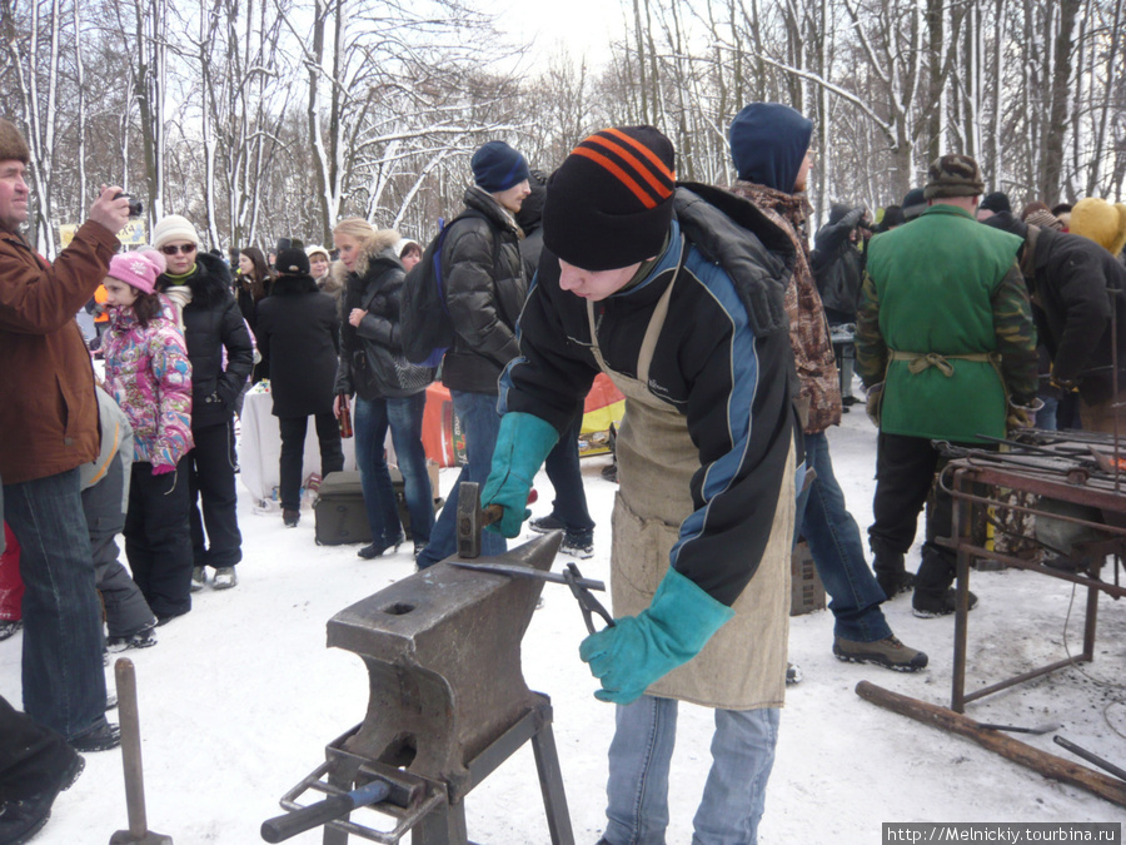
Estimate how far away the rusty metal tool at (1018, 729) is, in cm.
279.7
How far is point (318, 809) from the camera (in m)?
1.422
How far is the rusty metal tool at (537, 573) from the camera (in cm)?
174.6
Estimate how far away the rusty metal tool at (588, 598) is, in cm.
166.9
